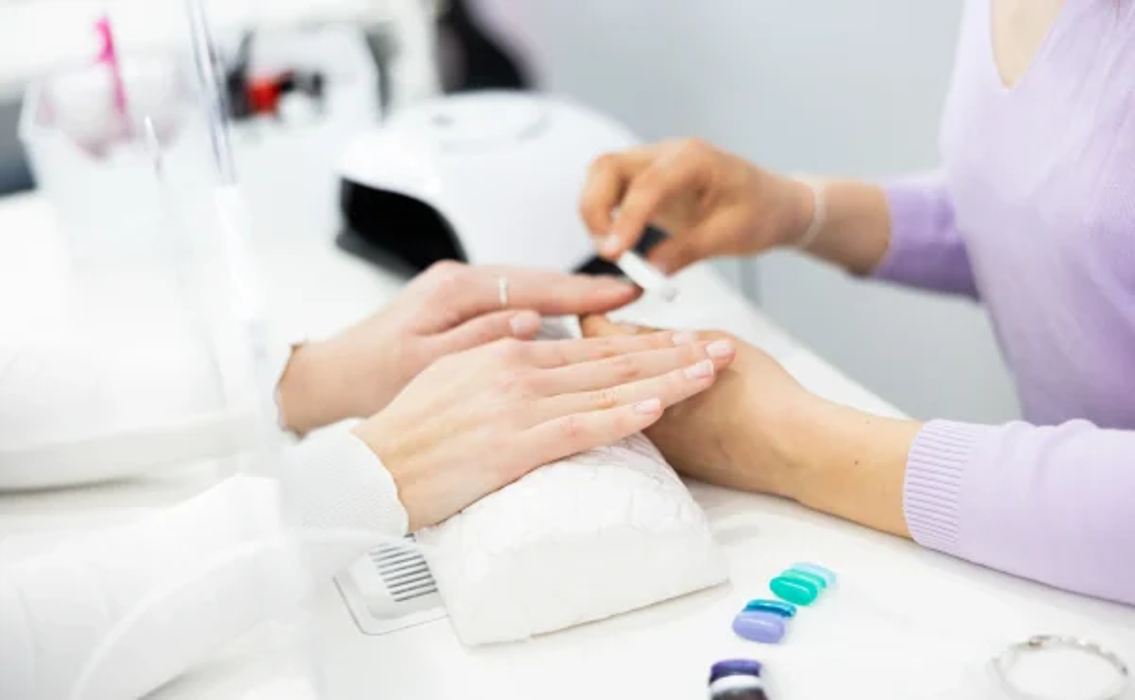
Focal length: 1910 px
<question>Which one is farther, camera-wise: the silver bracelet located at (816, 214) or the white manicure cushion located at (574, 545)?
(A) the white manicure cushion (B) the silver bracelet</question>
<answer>(B)</answer>
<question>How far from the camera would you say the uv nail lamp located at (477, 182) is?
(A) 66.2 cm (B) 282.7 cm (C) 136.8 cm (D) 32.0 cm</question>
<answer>(C)</answer>
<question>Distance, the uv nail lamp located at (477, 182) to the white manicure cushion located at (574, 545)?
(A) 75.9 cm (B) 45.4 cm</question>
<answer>(B)</answer>
